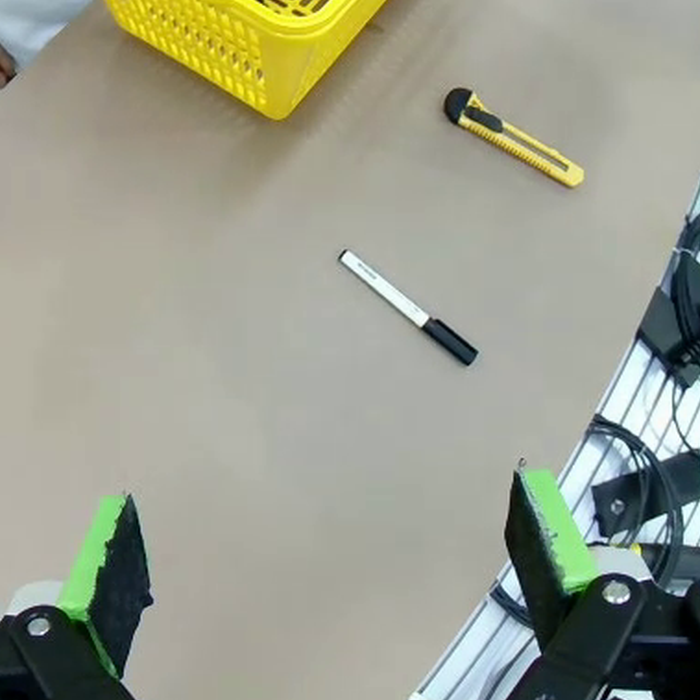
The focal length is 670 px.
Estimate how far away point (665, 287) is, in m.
0.700
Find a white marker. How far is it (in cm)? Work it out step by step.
Pixel: (348, 259)
Edge pixels: (342, 253), (473, 359)
Size in the image = √((473 − 342)² + (359 − 253)²) = 169 px
Physical size ≈ 13.5 cm
Depth = focal length × physical size ÷ size in the image = 670 × 13.5 ÷ 169 = 53.5 cm
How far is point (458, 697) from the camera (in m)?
0.577
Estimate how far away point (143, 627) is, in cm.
46.2
